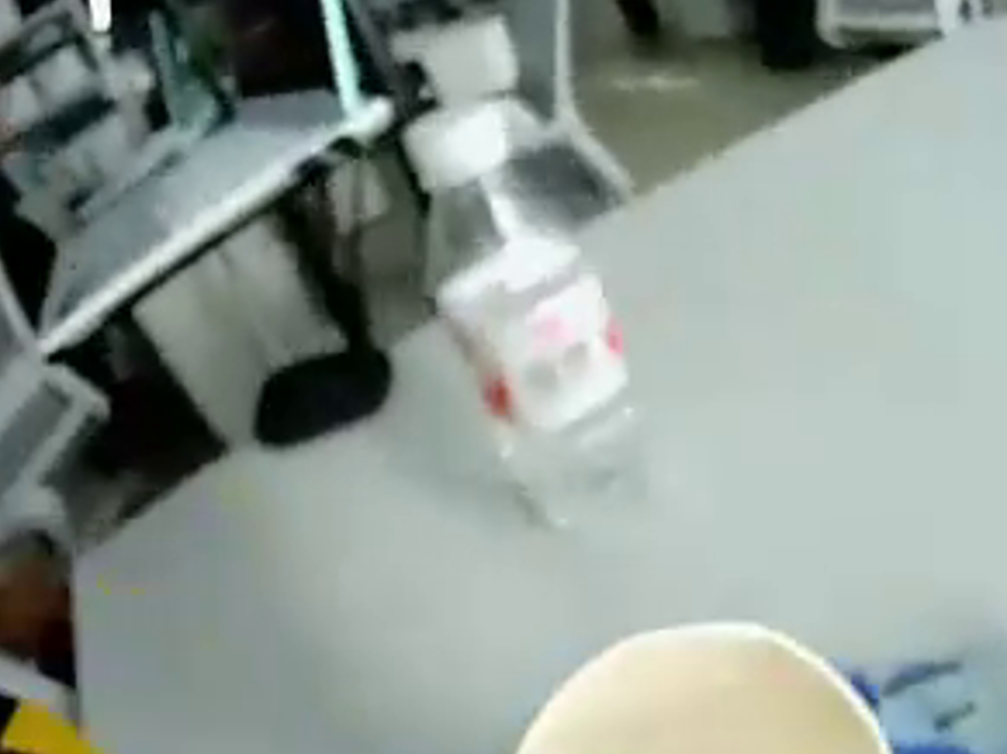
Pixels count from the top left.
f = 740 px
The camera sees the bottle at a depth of 0.236 metres.
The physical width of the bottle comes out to 0.053 metres.
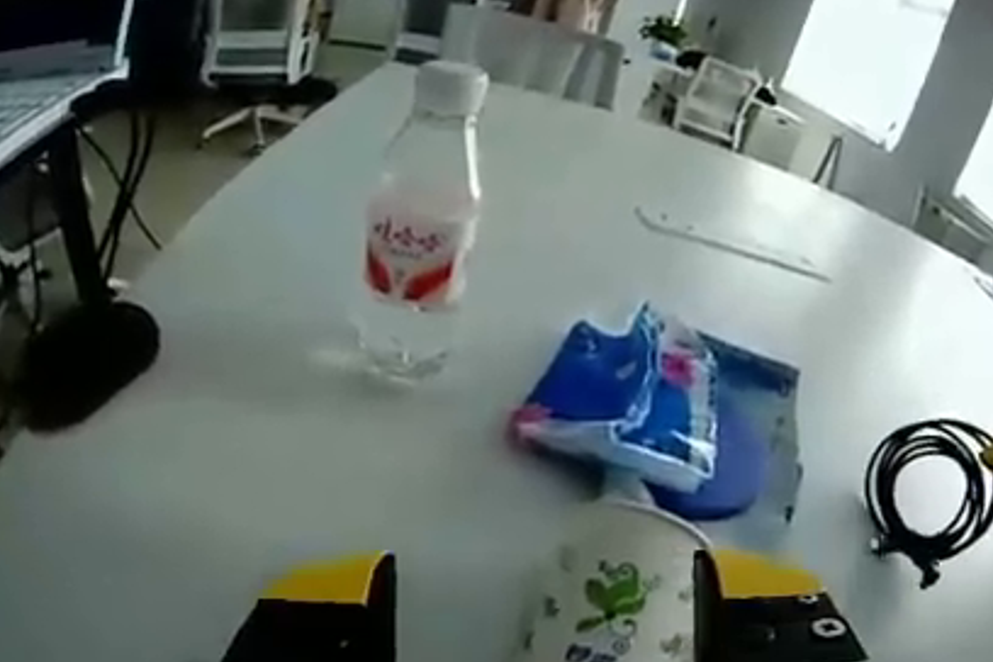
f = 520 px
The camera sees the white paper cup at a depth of 0.152 metres.
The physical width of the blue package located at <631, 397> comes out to 0.106 metres.
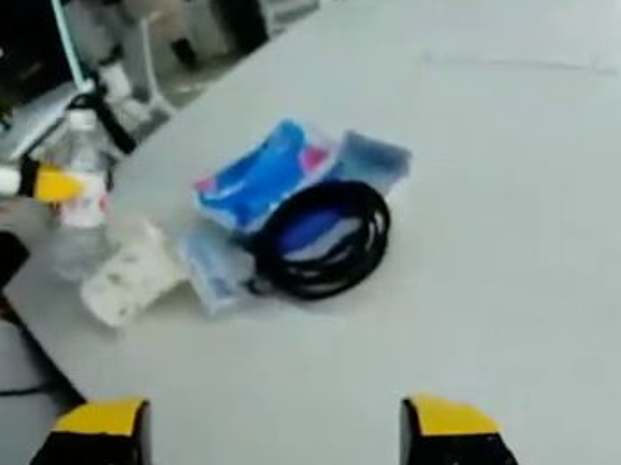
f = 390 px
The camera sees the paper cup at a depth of 0.296 metres.
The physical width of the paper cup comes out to 0.049 metres.
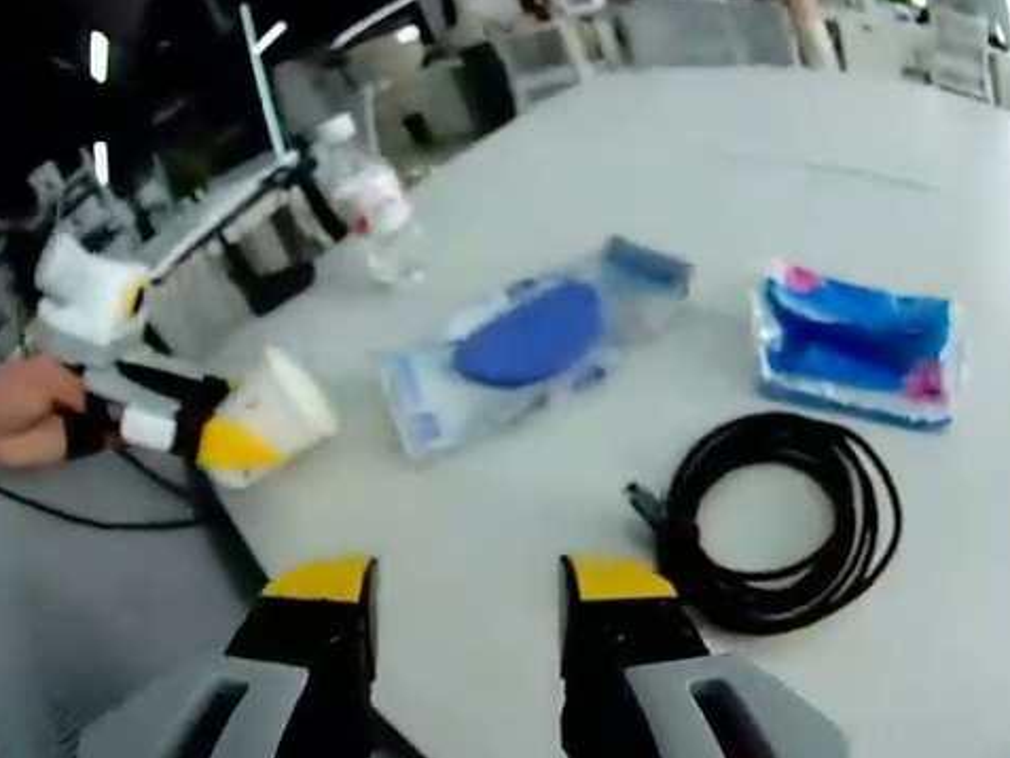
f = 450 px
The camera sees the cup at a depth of 0.253 metres.
